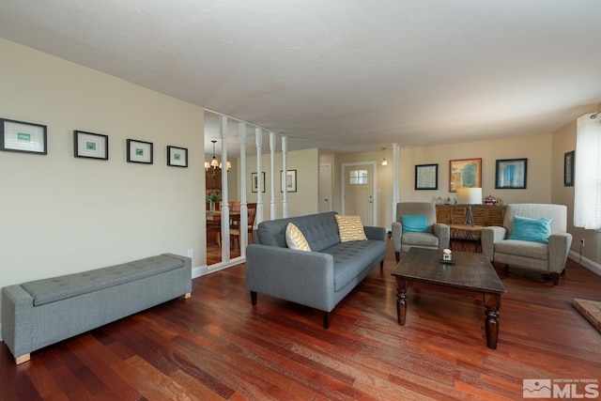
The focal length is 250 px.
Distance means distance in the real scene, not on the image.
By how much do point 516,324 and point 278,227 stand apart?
2188mm

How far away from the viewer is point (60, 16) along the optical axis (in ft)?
5.35

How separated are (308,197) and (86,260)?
186 inches

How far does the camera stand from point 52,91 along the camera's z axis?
2154 millimetres

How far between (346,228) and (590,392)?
2.40 meters

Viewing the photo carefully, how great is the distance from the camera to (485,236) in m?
3.35

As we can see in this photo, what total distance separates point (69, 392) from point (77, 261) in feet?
4.13

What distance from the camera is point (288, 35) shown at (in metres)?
1.81

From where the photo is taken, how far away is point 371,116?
3.75 m

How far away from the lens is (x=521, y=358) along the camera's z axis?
1.66 m

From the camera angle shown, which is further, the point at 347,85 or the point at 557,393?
the point at 347,85

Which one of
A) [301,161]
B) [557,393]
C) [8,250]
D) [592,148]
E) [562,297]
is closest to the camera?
[557,393]

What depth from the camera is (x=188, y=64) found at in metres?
2.22

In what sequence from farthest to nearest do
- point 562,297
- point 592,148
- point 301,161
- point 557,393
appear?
point 301,161 → point 592,148 → point 562,297 → point 557,393

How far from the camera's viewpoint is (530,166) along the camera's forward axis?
16.7 ft

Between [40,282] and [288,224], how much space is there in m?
2.04

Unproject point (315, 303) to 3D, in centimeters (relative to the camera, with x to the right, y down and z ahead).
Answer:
(13, 85, 206)

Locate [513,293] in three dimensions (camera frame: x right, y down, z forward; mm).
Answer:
(2264, 990, 2686)

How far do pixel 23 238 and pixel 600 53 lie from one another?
4870mm

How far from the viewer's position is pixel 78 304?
1.89m

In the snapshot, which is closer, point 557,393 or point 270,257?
point 557,393

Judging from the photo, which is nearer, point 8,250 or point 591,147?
point 8,250

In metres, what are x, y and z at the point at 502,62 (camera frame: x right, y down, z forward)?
(1.74, -1.19, 2.17)
